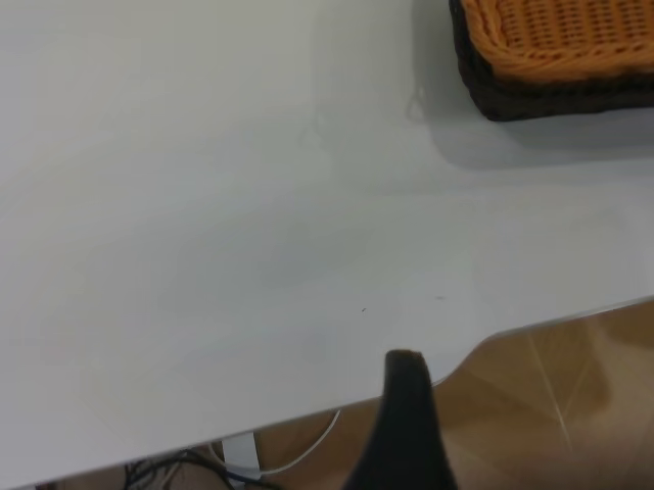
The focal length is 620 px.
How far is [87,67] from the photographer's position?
56.6 centimetres

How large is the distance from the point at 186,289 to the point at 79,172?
14.3cm

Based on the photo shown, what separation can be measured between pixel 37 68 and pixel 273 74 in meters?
0.213

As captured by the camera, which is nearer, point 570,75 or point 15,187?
point 570,75

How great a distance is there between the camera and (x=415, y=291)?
48.6 cm

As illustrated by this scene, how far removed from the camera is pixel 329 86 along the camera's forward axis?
55.1 cm

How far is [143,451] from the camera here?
45.4 centimetres

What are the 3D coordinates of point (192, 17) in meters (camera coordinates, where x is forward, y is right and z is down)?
(0.580, -0.130, -0.216)

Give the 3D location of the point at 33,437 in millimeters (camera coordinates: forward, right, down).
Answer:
(461, -219, 135)

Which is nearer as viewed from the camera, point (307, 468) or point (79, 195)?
point (79, 195)

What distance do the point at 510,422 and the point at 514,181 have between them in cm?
84.5

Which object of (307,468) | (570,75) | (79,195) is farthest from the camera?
(307,468)

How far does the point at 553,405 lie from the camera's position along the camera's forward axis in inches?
48.93

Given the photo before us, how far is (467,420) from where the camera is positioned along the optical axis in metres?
1.239

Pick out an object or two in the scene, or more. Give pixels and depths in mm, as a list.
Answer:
- brown basket [562,36]: 496 mm
- black basket [530,102]: 456 mm

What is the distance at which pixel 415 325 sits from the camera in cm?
47.7

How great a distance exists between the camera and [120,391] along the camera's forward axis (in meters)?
0.469

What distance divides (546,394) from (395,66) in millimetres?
903
